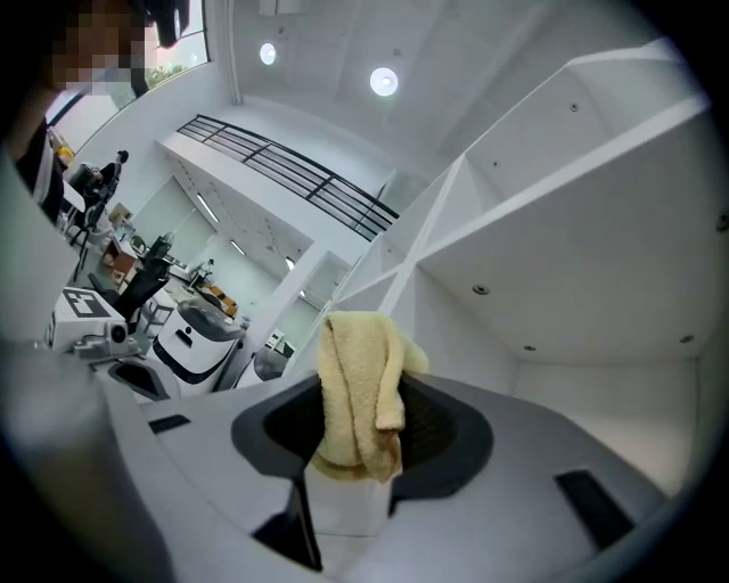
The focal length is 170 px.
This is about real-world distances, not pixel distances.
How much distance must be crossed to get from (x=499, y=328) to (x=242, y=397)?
0.225 meters

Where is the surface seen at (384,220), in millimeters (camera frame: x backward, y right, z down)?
(-2650, 304, -1098)

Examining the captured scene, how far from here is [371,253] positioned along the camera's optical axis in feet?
2.030

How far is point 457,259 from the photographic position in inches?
4.90

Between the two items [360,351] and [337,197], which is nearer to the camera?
[360,351]

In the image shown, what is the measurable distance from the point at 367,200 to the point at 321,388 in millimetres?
3057

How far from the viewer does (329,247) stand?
6.941 feet

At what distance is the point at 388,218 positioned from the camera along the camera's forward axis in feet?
9.209

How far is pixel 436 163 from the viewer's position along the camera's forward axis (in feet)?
9.379

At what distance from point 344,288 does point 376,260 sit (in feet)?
0.530

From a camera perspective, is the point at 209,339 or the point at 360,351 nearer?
the point at 360,351

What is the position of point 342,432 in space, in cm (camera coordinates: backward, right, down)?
(-8.0, -1.3, 8.1)

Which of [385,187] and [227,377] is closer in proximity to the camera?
[227,377]

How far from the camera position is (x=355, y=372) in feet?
0.297

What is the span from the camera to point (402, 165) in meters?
3.165

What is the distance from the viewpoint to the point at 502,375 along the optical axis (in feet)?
0.566

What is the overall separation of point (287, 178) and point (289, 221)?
3.273 ft

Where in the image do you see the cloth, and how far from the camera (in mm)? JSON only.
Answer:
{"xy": [358, 399], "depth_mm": 86}
